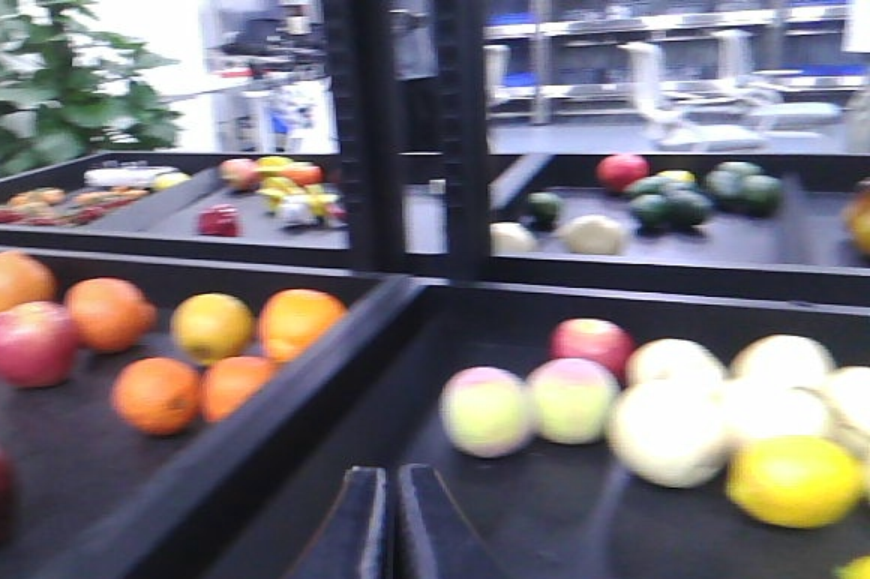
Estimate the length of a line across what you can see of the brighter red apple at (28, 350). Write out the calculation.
Actual size ≈ 9.1 cm
Opposite edges: (28, 303), (28, 386)
Size in pixels = 386 − 303 = 83 px
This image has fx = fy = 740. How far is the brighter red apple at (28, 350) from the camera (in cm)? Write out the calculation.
Distance from the camera = focal length × actual size / size in pixels = 740 × 9.1 / 83 = 81.1 cm
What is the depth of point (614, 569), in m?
0.51
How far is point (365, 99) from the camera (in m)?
0.88
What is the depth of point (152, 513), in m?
0.48
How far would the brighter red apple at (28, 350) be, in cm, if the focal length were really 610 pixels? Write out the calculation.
Distance from the camera = focal length × actual size / size in pixels = 610 × 9.1 / 83 = 66.9 cm
